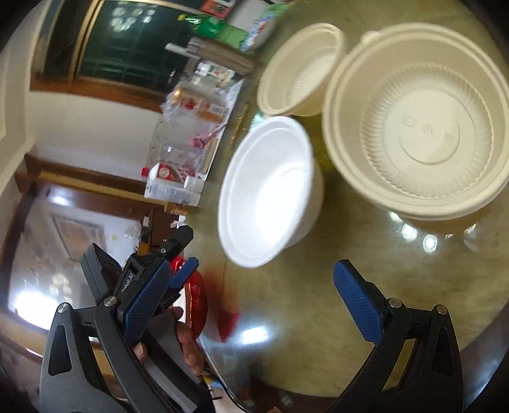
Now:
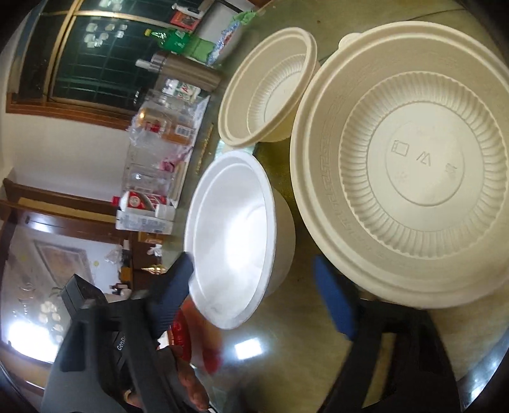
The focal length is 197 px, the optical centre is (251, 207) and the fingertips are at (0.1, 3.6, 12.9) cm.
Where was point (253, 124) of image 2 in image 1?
[289, 98]
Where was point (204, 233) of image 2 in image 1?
[241, 188]
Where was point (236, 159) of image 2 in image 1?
[277, 123]
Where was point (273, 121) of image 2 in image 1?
[306, 98]
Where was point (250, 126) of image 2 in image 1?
[287, 100]
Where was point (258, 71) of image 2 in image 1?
[294, 57]
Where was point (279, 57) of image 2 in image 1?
[313, 47]
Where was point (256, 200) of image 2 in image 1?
[293, 161]
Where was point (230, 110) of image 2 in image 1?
[268, 87]
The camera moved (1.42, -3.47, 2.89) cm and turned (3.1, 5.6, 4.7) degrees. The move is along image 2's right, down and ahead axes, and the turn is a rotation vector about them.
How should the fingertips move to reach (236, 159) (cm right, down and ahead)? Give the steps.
Match in image 1: (277, 123)
Lens distortion: too large to triangulate
Depth ≈ 16.4 cm
Right of the camera ≈ -1.3 cm
Down from the camera ≈ -4.2 cm
Offset = (right, down, depth) − fingertips = (-1.3, -4.2, 16.4) − (0.1, 3.6, 12.9) = (-1.4, -7.8, 3.5) cm
Between the fingers? no
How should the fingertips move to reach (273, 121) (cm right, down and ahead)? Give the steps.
Match in image 1: (306, 98)
Lens distortion: too large to triangulate
Depth ≈ 14.0 cm
Right of the camera ≈ 1.7 cm
Down from the camera ≈ -6.7 cm
Offset = (right, down, depth) − fingertips = (1.7, -6.7, 14.0) − (0.1, 3.6, 12.9) = (1.6, -10.3, 1.1) cm
Between the fingers? no
